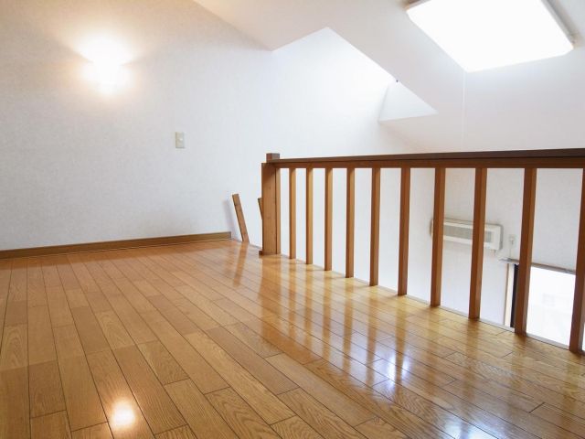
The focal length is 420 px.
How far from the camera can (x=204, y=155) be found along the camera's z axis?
3832 millimetres

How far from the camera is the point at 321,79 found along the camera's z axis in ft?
14.7

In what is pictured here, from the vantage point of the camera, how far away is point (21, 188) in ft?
10.1

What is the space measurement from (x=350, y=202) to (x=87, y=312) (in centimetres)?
153

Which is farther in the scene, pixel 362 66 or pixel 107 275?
pixel 362 66

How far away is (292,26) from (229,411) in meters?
3.22

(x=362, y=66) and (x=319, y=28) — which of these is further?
(x=362, y=66)

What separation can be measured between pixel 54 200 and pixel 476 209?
2978 mm

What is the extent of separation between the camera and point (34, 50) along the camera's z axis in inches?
119

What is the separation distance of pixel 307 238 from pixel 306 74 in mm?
2202

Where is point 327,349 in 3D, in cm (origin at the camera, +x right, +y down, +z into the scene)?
(13, 48, 156)

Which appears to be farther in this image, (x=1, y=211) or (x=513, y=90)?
(x=513, y=90)

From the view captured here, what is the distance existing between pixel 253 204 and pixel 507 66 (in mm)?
2541

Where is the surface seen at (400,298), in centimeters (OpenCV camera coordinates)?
(56, 41, 217)

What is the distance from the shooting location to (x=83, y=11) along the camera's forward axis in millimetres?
3170

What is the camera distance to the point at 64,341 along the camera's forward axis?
163 centimetres

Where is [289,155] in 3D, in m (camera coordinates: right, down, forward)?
(-0.03, -0.66, 4.36)

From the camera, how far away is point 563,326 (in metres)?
4.97

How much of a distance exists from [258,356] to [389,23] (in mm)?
2746

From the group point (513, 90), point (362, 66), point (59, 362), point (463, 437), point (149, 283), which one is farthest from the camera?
point (362, 66)

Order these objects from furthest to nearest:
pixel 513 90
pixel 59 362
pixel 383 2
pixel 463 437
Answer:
1. pixel 513 90
2. pixel 383 2
3. pixel 59 362
4. pixel 463 437

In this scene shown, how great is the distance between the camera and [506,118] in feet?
13.2

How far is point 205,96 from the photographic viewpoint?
378 centimetres
